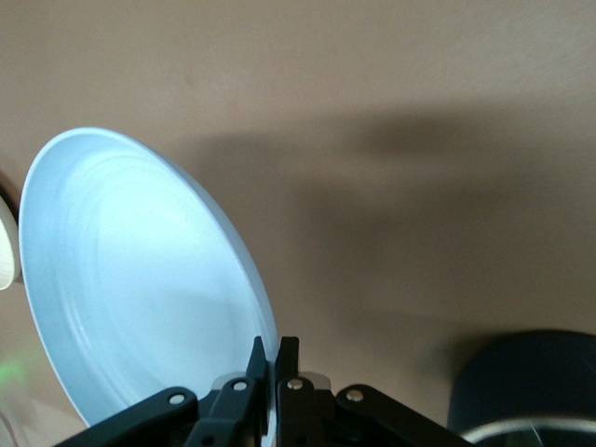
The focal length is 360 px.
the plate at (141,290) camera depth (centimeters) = 21.5
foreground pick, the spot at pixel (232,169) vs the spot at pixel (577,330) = spot at pixel (577,330)
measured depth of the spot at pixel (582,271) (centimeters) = 23.0
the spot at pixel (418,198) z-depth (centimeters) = 26.3
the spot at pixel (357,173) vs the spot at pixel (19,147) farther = spot at pixel (19,147)
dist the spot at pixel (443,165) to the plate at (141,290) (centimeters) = 21.3
